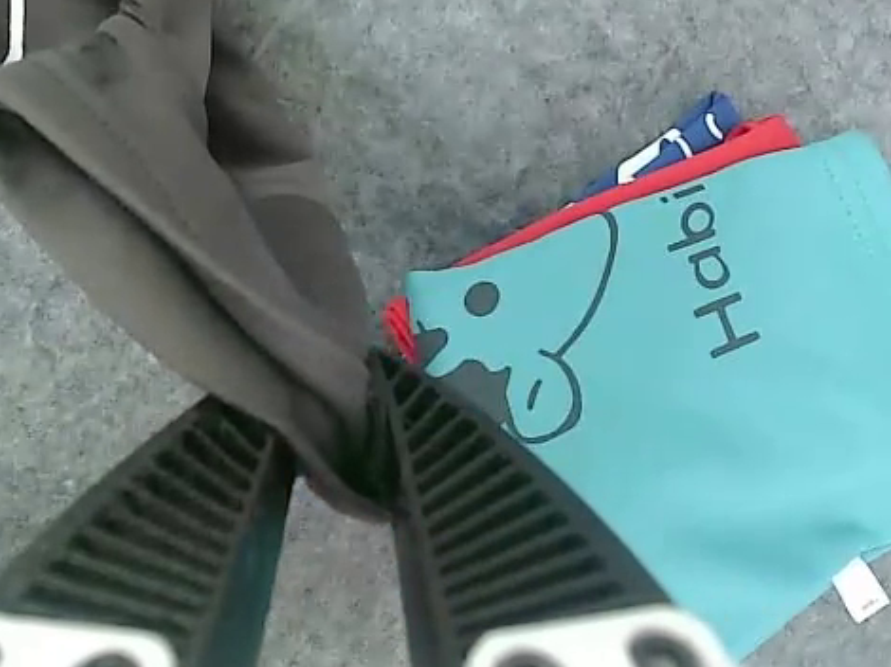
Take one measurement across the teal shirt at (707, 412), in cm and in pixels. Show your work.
Actual span ~ 13.0 cm
Opposite edges: (637, 202), (780, 626)
Apparent span = sqrt((780 - 637)**2 + (626 - 202)**2) = 447 px
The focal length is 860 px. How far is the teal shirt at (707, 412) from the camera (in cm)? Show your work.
Distance from the camera = focal length * actual span / apparent span = 860 * 13.0 / 447 = 25.0 cm
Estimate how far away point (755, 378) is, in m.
0.266
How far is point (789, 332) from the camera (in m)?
0.271
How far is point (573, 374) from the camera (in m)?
0.251
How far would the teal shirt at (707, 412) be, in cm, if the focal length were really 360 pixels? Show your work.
Distance from the camera = focal length * actual span / apparent span = 360 * 13.0 / 447 = 10.5 cm
